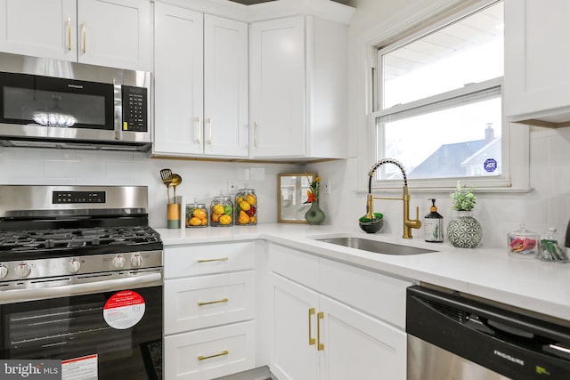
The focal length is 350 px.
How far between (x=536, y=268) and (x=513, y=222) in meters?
0.43

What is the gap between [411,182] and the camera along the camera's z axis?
2.01 meters

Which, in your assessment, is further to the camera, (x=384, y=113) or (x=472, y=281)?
(x=384, y=113)

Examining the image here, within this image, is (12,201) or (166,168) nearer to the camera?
(12,201)

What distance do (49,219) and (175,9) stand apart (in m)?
1.50

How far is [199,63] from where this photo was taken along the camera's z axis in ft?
7.45

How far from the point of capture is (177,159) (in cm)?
247

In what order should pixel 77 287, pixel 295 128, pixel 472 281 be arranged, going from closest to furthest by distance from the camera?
pixel 472 281, pixel 77 287, pixel 295 128

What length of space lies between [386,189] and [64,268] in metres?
1.73

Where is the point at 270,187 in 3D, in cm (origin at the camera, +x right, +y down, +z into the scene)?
(-12, -2, 282)

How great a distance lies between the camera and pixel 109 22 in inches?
79.4

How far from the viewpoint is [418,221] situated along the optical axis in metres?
1.77

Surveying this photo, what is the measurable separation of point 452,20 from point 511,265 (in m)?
1.31

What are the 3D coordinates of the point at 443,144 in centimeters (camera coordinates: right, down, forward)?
(85, -24, 189)

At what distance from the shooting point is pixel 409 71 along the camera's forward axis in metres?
2.12

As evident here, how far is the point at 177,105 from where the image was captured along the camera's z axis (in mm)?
2207

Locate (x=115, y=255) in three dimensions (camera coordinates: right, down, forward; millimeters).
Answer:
(-805, 313, 1664)

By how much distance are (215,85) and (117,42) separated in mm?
610

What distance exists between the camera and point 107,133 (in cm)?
199

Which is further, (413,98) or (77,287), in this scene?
(413,98)

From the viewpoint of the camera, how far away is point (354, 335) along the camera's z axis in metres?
1.37

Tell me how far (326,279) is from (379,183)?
3.00ft

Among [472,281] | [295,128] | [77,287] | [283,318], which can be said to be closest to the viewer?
[472,281]
